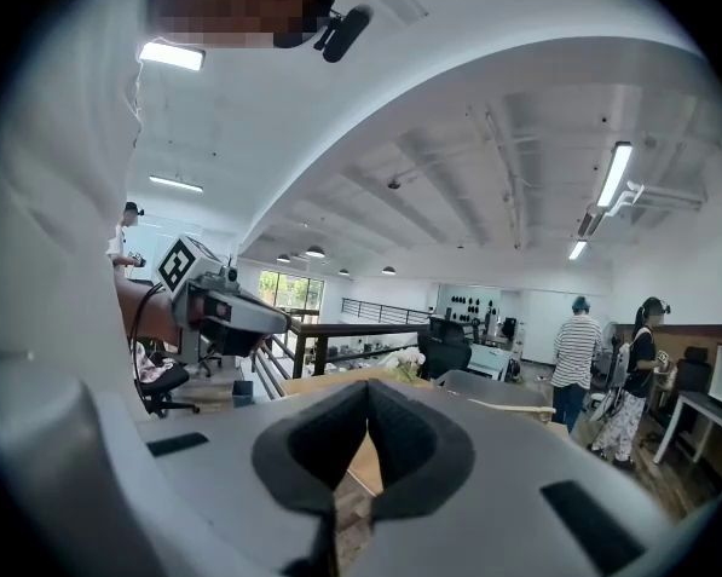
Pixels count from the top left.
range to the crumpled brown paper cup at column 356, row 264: Crumpled brown paper cup not found
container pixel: column 496, row 391
